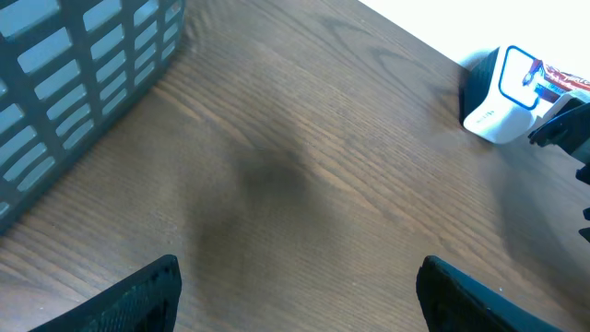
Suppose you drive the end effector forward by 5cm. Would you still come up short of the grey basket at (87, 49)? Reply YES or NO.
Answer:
YES
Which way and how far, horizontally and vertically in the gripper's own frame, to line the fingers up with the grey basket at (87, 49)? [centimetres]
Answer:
It's 11.3cm to the left and 5.8cm up in the gripper's frame.
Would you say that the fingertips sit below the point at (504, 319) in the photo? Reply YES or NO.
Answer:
NO.
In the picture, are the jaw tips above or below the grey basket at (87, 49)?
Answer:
The jaw tips appear below the grey basket at (87, 49) in the picture.
